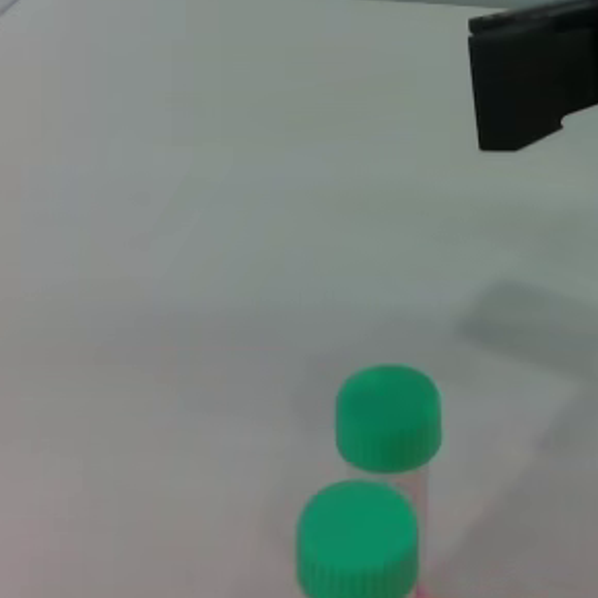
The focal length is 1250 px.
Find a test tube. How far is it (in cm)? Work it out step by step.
Location: (359, 545)
Edge pixels: (297, 553), (417, 553)
Size in pixels = 417 - 297 = 120 px
Real size ≈ 2.0 cm
Distance = focal length * real size / size in pixels = 1250 * 2.0 / 120 = 20.8 cm
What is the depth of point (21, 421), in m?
0.411
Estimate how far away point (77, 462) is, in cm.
39.5
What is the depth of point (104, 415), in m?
0.416
